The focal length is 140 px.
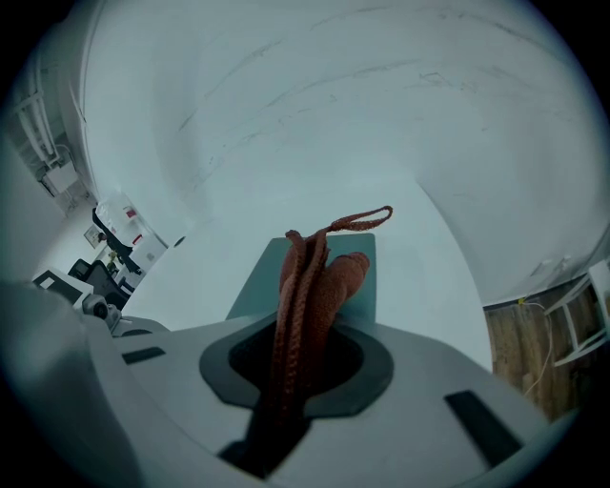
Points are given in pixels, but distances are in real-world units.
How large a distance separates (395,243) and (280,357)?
6.14 inches

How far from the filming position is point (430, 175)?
206 millimetres

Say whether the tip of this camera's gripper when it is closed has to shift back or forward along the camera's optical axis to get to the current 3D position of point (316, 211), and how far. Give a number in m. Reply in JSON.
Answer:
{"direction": "forward", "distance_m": 0.146}

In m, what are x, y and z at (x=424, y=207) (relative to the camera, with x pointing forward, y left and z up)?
(0.169, -0.172, 0.048)

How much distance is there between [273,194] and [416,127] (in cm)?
32.4

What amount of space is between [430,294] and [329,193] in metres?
0.240

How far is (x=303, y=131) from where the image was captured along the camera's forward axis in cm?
22.5

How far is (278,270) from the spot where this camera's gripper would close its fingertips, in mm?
69

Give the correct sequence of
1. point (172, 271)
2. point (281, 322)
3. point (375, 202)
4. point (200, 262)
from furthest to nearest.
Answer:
point (172, 271)
point (200, 262)
point (375, 202)
point (281, 322)

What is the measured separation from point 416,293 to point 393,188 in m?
0.194

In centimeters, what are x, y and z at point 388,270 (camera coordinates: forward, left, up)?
(13.1, -8.3, -2.9)

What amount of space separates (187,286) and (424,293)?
0.380 meters

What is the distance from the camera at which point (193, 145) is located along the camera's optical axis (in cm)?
28.8

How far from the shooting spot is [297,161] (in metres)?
0.269

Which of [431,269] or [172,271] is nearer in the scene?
[431,269]

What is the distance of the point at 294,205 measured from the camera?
0.986 ft

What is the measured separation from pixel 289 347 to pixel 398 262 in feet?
0.423

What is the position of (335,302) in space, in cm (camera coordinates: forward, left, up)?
(7.9, -1.8, -3.6)

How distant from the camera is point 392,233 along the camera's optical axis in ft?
0.524

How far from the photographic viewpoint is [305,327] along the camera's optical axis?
6.9 centimetres

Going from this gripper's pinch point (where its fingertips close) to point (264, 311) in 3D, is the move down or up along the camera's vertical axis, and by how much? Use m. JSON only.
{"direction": "down", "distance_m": 0.020}

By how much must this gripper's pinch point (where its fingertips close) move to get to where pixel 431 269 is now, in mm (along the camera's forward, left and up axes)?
(6, -130, 26)

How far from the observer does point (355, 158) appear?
236mm

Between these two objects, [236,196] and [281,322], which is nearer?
[281,322]

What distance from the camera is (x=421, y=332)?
0.271 ft

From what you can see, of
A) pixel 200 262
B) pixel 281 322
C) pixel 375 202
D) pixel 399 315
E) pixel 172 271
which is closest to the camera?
pixel 281 322
